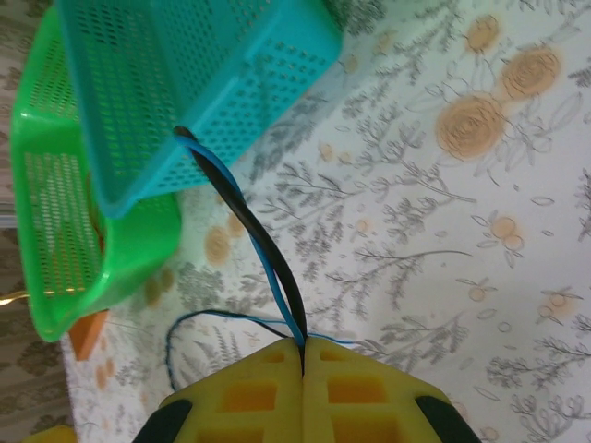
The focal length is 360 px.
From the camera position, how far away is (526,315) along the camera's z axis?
0.199 meters

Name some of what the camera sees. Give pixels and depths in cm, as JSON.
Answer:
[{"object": "teal basket", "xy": [186, 83], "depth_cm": 41.4}]

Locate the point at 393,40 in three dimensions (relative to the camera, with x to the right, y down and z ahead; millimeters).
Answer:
(68, -128, 254)

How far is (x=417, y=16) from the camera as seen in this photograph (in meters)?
0.243

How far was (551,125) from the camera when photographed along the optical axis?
0.635 feet

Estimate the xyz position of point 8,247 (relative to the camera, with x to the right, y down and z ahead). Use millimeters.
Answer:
(-623, 57, 767)

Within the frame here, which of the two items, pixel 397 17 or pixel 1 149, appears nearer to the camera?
pixel 397 17

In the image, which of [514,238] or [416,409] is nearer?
[416,409]

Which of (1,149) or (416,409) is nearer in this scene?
(416,409)

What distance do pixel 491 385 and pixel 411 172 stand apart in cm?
13.9

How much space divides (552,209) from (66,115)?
655 mm

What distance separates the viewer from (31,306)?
0.462m

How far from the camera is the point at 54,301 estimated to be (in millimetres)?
471

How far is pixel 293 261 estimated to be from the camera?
1.015 feet

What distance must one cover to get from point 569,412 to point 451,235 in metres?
0.109

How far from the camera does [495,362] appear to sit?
0.209m

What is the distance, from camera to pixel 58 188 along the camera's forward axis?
0.553 meters

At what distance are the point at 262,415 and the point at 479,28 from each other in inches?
9.73
